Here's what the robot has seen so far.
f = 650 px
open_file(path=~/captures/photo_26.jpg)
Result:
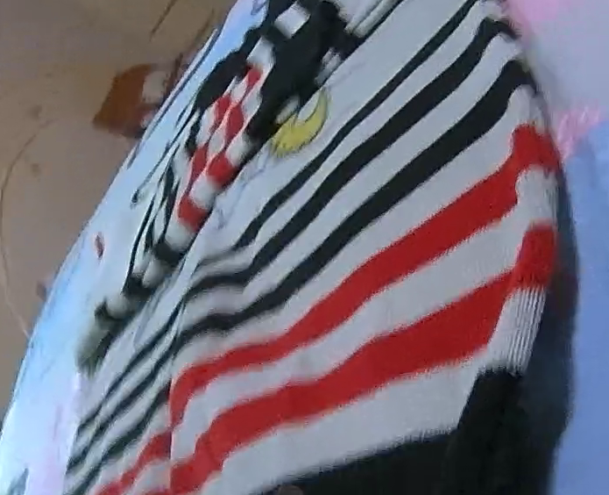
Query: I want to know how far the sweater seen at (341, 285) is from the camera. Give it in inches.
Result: 8.4 inches.
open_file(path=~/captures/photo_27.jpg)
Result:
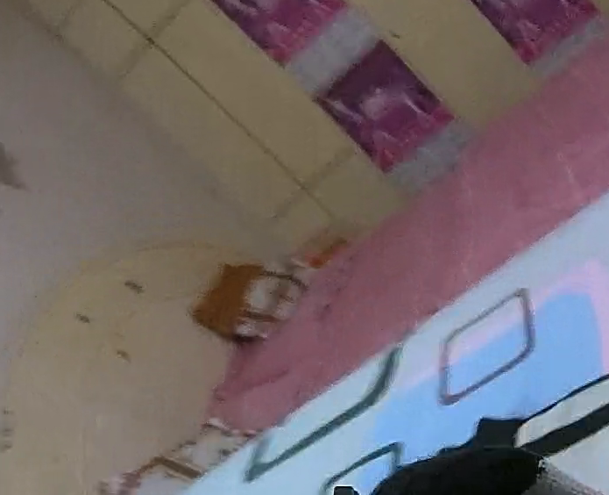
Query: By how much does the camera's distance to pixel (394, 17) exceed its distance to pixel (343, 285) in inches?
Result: 17.0 inches.
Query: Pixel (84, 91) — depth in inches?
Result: 99.8 inches.
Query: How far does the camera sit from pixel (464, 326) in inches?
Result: 24.1 inches.
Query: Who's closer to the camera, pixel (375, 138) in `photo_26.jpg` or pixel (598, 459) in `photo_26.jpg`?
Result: Pixel (598, 459) in `photo_26.jpg`.
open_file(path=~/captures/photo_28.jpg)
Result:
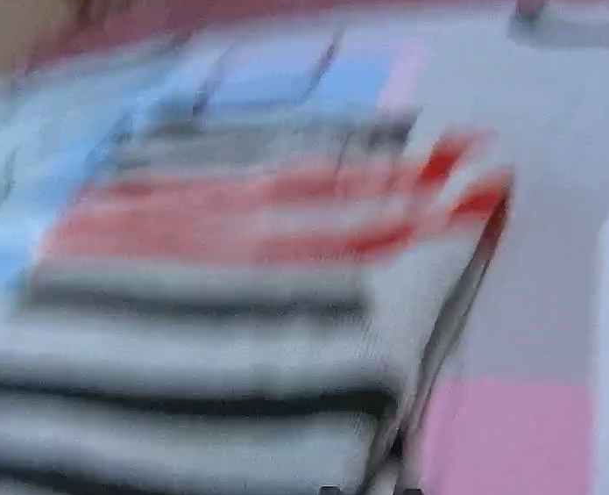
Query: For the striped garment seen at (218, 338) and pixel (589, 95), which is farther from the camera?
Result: Pixel (589, 95).
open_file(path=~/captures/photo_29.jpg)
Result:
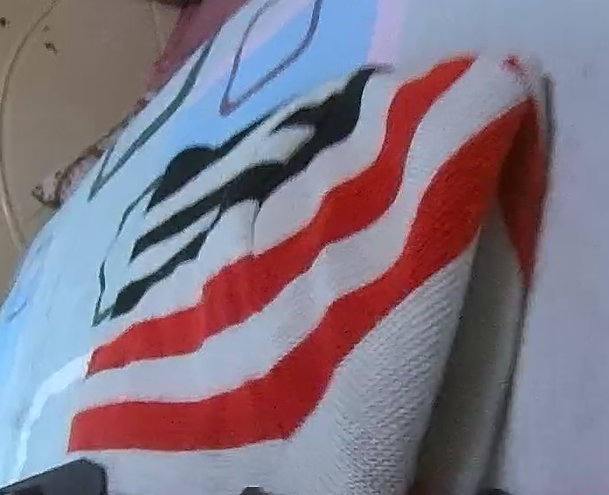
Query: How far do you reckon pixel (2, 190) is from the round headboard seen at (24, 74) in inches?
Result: 13.5 inches.
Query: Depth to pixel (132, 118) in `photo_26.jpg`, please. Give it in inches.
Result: 86.1 inches.
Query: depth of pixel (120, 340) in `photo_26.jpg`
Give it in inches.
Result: 18.4 inches.
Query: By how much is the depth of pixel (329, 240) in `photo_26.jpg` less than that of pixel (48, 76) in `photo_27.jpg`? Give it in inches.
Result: 86.2 inches.
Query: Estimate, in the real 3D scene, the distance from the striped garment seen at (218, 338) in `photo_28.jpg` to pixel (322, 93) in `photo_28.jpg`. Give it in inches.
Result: 9.6 inches.
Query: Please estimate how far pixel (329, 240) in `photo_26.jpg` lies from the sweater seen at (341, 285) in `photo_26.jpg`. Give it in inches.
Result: 1.1 inches.
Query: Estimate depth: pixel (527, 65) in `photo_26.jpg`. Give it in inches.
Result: 7.4 inches.
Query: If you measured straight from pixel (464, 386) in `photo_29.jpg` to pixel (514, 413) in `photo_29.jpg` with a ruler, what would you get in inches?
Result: 0.6 inches.
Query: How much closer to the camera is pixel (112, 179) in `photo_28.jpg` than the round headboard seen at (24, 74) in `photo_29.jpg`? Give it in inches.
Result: 46.4 inches.
